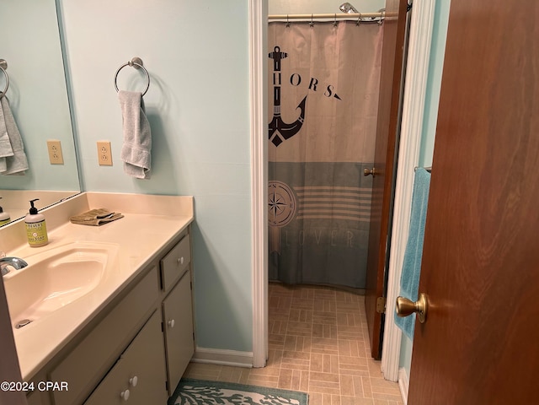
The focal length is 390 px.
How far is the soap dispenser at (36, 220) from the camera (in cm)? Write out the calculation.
Edge pixels: (31, 199), (39, 247)
Real size ≈ 18.5 cm
Size in pixels = √((39 - 31)² + (247 - 199)²) = 49 px
Distance from the camera = focal length × real size / size in pixels = 390 × 18.5 / 49 = 147.2 cm
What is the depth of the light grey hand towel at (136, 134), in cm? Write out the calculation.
Edge pixels: (133, 91), (137, 178)
Real size ≈ 38.7 cm
Size in pixels = √((137 - 133)² + (178 - 91)²) = 87 px
Distance from the camera = focal length × real size / size in pixels = 390 × 38.7 / 87 = 173.5 cm
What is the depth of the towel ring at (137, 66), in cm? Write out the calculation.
Edge pixels: (141, 59), (141, 95)
Real size ≈ 15.7 cm
Size in pixels = 95 - 59 = 36 px
Distance from the camera = focal length × real size / size in pixels = 390 × 15.7 / 36 = 170.1 cm
